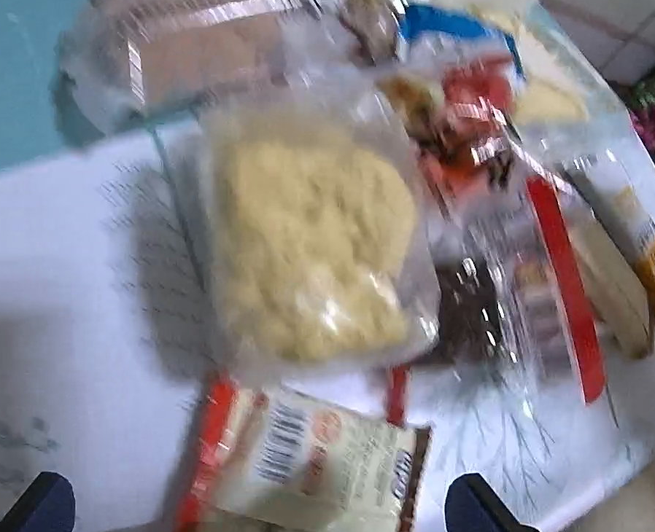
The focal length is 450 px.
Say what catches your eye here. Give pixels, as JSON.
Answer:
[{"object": "clear wrapped cake", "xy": [200, 53]}]

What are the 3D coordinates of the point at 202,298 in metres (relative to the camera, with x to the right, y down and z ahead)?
(-0.050, 0.012, 0.175)

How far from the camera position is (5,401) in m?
0.134

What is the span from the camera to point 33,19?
8.39 inches

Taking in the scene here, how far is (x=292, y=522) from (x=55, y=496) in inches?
3.91

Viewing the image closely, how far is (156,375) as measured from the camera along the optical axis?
0.157 metres

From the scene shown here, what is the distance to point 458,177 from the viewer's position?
178 millimetres

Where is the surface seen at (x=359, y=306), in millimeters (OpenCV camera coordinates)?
(11, 13, 145)

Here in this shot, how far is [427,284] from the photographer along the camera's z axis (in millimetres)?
158

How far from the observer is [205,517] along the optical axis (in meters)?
0.141

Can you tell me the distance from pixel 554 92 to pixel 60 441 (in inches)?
13.91

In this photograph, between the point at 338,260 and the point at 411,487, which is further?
the point at 411,487

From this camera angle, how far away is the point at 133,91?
6.47 inches

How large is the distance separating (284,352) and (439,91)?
0.136 metres

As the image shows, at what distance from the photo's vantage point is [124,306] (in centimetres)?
16.4

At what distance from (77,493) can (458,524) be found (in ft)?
0.434

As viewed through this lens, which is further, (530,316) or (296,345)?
(530,316)

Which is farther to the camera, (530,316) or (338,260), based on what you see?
(530,316)
